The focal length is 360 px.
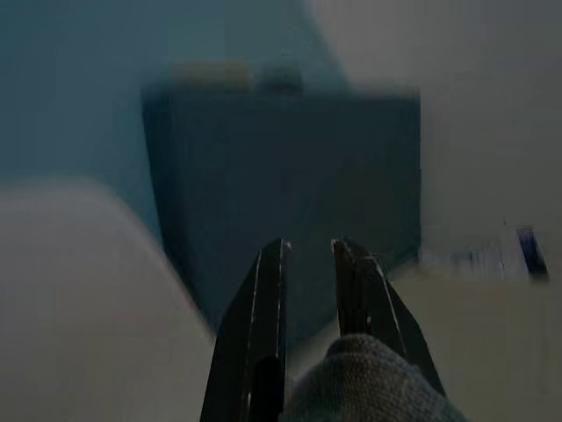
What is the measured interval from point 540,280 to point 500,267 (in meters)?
0.098

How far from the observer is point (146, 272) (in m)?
0.503

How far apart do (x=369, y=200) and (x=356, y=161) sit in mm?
110

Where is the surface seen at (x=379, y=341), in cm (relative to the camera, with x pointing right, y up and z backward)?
(1.8, -2.5, -6.7)

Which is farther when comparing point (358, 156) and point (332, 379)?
point (358, 156)

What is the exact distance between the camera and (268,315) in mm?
75

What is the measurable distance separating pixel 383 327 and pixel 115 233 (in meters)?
0.477

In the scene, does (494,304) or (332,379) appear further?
(494,304)

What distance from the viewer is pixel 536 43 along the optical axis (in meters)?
0.880

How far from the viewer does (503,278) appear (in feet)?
2.946

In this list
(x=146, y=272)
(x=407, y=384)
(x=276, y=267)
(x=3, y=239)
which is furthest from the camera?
(x=146, y=272)

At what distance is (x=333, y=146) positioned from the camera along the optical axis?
0.791 meters

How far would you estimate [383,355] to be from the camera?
0.064 m

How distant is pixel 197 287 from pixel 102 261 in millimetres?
139

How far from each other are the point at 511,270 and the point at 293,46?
78.5 cm

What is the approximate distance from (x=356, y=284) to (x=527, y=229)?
110.5 cm

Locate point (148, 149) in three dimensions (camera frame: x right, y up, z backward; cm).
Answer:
(-20.7, 9.4, -54.9)

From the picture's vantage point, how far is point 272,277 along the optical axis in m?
0.086

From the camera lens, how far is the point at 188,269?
0.533 metres

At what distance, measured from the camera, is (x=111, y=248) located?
472 millimetres

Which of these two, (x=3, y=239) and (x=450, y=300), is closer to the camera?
(x=3, y=239)

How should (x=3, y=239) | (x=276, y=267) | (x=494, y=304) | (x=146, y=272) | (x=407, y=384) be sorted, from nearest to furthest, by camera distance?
(x=407, y=384), (x=276, y=267), (x=3, y=239), (x=146, y=272), (x=494, y=304)

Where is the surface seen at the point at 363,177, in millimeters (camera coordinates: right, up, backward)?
(193, 80, -863)
